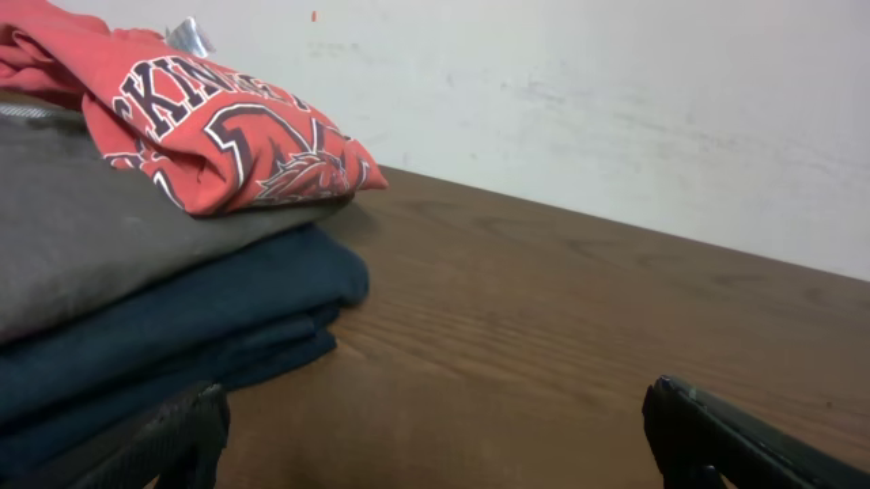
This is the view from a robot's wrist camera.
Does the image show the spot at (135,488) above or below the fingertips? below
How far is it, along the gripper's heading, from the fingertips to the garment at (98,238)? 11.4 cm
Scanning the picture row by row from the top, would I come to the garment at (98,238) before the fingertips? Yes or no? yes
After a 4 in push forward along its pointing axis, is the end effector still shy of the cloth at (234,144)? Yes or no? yes
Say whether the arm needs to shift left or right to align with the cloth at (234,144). left
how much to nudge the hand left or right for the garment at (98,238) 15.9 cm to the left
